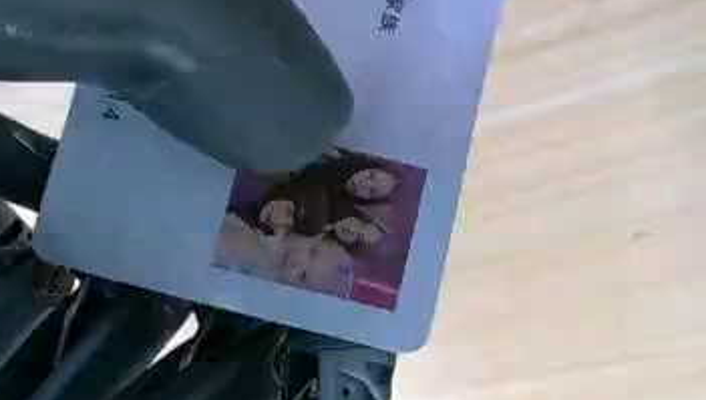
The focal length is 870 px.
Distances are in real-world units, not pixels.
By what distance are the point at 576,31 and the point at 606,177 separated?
1.89 inches

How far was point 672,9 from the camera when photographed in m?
0.191

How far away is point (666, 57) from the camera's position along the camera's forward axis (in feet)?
0.657

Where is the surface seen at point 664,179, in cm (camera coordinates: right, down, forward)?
(8.0, -0.5, 22.8)

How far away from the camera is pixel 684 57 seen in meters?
0.200

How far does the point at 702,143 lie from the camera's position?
220 mm

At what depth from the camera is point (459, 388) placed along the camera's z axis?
29.6cm

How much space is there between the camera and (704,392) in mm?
302

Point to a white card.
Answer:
(336,31)

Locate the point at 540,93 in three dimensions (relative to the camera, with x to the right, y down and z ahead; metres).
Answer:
(0.044, -0.025, 0.207)

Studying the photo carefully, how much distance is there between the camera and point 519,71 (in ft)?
0.662

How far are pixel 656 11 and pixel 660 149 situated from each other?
0.042 m

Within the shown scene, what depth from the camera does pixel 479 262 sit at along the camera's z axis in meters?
0.250
